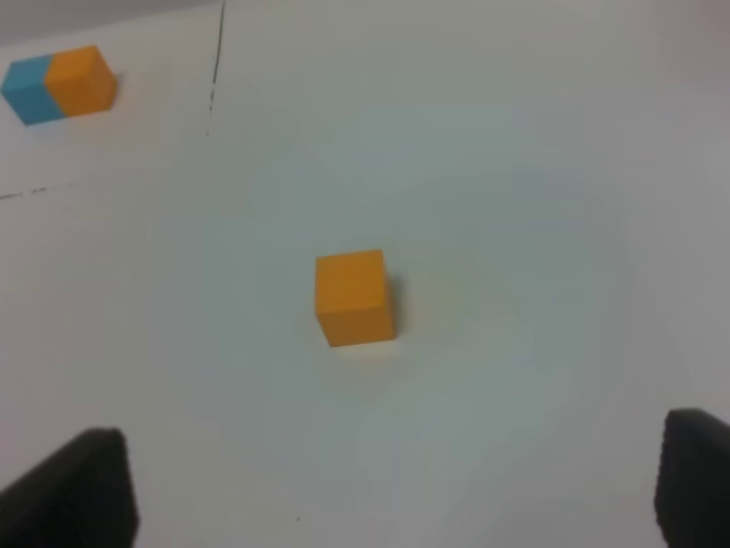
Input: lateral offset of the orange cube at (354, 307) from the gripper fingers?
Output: Left by 0.3 cm
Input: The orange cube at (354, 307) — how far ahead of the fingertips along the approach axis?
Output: Around 19.8 cm
